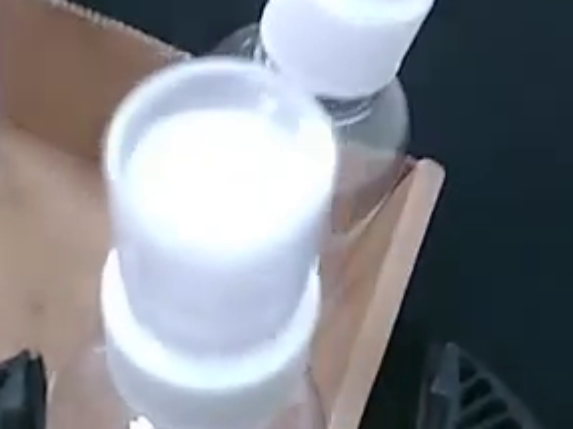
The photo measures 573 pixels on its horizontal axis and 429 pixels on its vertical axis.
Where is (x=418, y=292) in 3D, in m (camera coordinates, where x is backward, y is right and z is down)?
(-0.252, 0.035, 0.021)

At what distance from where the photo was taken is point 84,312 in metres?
0.22

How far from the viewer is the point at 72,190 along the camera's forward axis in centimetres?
24.2

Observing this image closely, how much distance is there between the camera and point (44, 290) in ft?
0.74

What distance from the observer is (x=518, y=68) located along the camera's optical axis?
12.22 inches

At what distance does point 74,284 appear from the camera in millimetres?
227

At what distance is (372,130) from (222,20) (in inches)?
5.63

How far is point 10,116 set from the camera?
0.25 metres

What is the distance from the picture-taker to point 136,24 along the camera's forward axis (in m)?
0.29

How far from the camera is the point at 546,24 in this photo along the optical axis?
1.066 feet

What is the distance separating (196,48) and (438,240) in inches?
3.74

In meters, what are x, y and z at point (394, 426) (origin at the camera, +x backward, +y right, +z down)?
(-0.227, 0.026, 0.052)

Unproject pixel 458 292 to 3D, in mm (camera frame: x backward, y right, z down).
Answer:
(-255, 46, 21)

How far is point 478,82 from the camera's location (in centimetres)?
30.3
